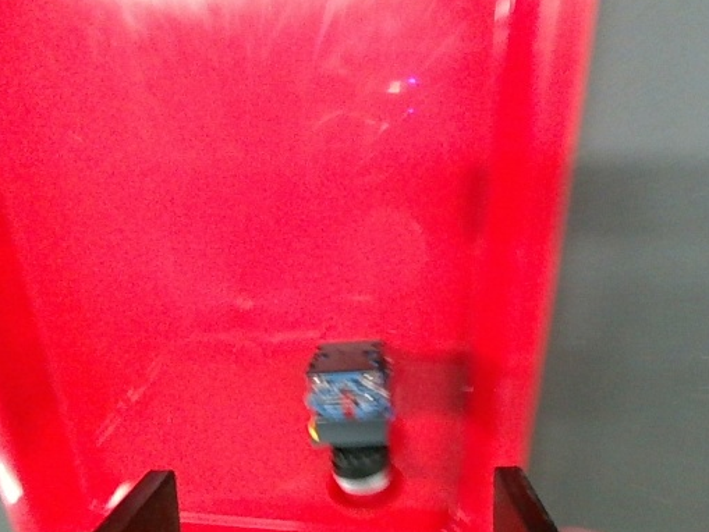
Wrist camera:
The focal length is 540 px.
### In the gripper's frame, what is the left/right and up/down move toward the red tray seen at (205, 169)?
2.4 inches to the left, then 4.4 inches up

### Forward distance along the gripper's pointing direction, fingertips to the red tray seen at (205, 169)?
2.9 inches

